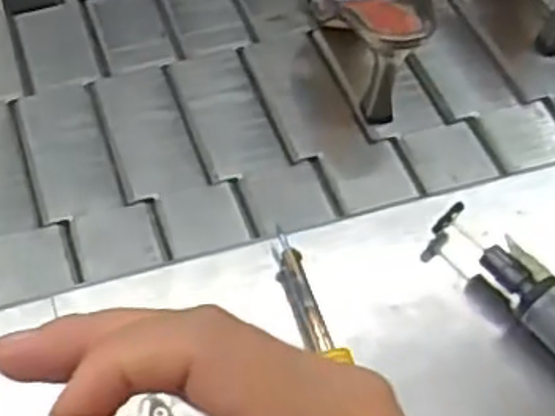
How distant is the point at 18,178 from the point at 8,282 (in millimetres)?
90

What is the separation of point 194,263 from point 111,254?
81 millimetres

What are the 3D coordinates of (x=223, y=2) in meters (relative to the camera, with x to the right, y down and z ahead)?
(-0.048, -0.181, 0.783)

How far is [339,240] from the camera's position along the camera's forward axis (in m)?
0.58

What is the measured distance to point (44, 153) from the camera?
2.186 feet

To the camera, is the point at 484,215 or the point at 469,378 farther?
the point at 484,215

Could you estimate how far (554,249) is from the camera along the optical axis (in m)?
0.60

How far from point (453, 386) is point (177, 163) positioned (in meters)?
0.26

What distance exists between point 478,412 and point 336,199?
19.0cm

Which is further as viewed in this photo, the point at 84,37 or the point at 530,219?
the point at 84,37

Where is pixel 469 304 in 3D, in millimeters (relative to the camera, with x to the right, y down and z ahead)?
(116, 60, 580)

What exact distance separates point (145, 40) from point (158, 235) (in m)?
0.21

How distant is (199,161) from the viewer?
2.216ft

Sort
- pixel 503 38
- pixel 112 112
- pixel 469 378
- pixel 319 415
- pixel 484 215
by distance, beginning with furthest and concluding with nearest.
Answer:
1. pixel 503 38
2. pixel 112 112
3. pixel 484 215
4. pixel 469 378
5. pixel 319 415

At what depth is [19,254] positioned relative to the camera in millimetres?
612

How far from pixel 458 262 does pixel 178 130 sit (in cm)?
23.1

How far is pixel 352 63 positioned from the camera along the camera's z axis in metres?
0.76

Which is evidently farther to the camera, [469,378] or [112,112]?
[112,112]

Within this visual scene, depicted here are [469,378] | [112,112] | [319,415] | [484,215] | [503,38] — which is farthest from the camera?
[503,38]

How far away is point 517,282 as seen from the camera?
554mm

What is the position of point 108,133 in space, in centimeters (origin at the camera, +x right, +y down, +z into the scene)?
(-13.2, -5.8, 68.5)

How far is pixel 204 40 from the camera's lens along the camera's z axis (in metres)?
0.76

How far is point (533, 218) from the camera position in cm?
61.8
